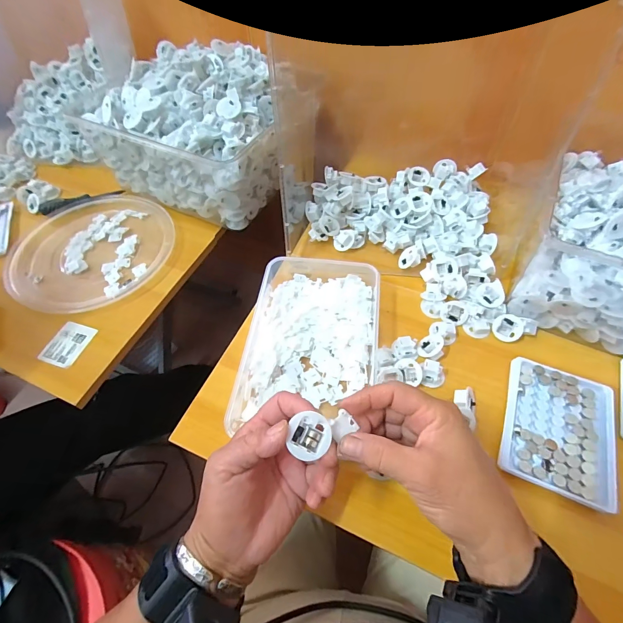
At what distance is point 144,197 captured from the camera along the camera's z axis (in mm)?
590

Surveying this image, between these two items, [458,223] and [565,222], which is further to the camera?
[458,223]

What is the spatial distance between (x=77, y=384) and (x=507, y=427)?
480 millimetres

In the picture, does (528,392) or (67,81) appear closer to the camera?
(528,392)

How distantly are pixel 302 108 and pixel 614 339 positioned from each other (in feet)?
1.77

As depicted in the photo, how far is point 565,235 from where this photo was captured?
1.333 feet

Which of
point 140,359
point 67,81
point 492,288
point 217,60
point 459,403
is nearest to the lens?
point 459,403

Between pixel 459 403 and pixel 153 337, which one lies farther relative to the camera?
pixel 153 337

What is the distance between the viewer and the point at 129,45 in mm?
627

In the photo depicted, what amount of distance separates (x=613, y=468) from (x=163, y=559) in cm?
39.7

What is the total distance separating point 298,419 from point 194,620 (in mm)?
124

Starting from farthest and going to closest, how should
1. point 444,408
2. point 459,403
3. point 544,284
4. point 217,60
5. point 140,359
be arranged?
point 140,359 → point 217,60 → point 544,284 → point 459,403 → point 444,408

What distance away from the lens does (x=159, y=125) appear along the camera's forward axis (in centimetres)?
47.3

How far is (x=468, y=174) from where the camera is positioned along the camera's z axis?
0.49 m

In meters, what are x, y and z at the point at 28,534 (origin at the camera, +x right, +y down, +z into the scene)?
(-0.355, 0.280, 0.431)

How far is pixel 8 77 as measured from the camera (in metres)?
0.68

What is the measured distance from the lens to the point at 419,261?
471 millimetres

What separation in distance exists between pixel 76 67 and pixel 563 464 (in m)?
0.96

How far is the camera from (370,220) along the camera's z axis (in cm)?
50.2

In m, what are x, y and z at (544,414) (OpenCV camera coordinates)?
(0.243, 0.107, 0.359)

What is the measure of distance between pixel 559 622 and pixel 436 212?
437 mm

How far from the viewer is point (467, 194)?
19.34 inches

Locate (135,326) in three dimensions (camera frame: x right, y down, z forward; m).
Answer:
(-0.229, 0.020, 0.446)
